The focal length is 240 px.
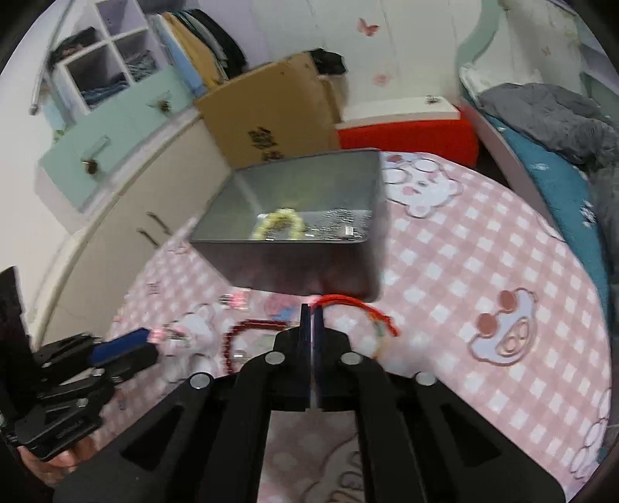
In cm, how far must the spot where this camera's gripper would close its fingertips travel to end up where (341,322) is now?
4.3

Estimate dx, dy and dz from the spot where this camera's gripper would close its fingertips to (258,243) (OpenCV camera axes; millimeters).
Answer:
(-31, -42, 12)

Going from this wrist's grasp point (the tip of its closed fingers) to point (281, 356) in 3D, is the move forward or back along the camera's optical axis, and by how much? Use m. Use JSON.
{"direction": "back", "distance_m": 0.048}

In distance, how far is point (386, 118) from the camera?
1.043 metres

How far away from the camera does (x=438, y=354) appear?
125mm

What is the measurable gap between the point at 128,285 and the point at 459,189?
815 millimetres

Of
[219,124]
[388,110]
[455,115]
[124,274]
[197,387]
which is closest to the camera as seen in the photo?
[197,387]

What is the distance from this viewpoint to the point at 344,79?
1.146m

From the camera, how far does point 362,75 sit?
1.102 meters

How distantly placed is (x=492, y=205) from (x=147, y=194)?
857mm

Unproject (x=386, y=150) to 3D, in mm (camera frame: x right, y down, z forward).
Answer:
(412, -543, 1135)

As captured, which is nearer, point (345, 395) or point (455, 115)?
point (345, 395)

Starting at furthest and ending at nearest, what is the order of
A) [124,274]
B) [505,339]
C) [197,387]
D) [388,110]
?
[388,110]
[124,274]
[505,339]
[197,387]

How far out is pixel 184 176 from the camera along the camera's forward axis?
78.3 cm

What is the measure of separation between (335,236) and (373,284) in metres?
0.071

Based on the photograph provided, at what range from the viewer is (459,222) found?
17.4 cm

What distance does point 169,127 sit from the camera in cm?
77.9

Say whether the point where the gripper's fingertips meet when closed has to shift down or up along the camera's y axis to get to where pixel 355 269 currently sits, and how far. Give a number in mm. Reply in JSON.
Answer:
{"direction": "up", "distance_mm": 27}

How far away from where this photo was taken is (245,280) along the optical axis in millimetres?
198

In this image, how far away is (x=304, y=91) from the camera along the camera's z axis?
2.274ft

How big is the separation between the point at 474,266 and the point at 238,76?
3.306ft

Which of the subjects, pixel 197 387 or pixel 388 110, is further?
pixel 388 110

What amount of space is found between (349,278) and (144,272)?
0.309m

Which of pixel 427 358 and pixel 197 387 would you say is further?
pixel 427 358

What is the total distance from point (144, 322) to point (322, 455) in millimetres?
245

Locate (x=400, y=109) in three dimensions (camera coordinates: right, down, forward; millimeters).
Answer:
(490, -760, 1033)

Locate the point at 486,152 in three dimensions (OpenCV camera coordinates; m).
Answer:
(1.129, -0.640, 1.105)
